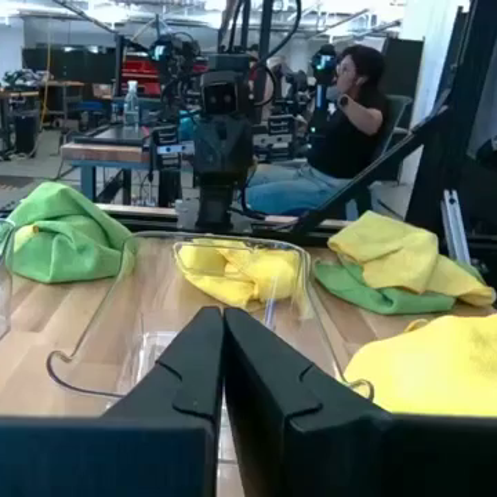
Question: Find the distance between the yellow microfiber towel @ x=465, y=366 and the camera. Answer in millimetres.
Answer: I'd estimate 305mm.

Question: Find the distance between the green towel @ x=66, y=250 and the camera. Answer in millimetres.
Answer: I'd estimate 565mm.

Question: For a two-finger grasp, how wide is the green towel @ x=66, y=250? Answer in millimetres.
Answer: Around 170mm, I'd say.

